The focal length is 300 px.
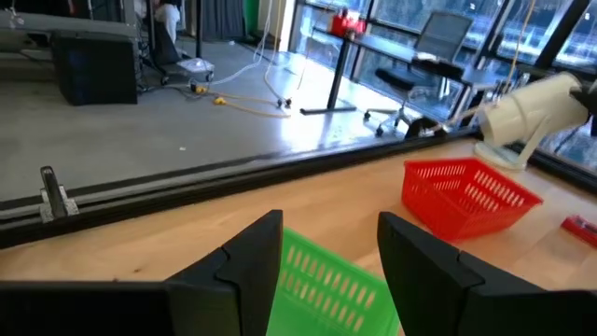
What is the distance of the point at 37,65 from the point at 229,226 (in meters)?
3.213

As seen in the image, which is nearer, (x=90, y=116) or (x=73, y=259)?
(x=73, y=259)

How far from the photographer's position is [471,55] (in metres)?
3.300

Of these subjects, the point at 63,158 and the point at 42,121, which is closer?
the point at 63,158

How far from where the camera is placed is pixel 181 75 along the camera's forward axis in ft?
9.975

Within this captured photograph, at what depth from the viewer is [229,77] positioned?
353.1 cm

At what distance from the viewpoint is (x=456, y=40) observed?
2806 mm

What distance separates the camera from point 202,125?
2.399m

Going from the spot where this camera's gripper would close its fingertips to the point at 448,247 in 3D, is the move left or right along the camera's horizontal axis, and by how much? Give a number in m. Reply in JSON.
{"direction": "right", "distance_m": 0.027}

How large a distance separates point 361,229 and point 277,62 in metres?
4.571

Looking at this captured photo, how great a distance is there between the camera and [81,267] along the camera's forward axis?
0.811 feet

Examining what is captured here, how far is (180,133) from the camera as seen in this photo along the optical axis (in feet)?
7.253

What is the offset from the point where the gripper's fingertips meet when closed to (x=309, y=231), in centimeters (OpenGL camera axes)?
(-0.1, -4.8, -22.9)

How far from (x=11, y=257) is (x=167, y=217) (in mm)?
121

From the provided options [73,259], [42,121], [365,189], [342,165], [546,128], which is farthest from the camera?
[42,121]

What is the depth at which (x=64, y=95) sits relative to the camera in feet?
7.459

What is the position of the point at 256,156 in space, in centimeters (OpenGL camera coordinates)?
(-32.1, 10.4, -214.4)

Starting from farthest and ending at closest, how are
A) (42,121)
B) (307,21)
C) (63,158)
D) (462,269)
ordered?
(307,21) → (42,121) → (63,158) → (462,269)

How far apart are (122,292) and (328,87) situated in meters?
4.079

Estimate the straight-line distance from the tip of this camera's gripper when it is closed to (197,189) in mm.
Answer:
264

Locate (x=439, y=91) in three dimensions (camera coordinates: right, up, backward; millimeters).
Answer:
(1326, 757, -2875)

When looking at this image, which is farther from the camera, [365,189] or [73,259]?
[365,189]

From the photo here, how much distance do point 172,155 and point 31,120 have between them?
3.175 ft

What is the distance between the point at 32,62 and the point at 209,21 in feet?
8.529

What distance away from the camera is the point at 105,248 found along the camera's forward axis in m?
0.266

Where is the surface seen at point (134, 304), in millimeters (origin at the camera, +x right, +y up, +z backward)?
(-20, -16, -36)

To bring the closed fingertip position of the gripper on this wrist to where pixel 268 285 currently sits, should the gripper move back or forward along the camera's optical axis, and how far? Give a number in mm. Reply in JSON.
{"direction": "back", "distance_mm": 27}
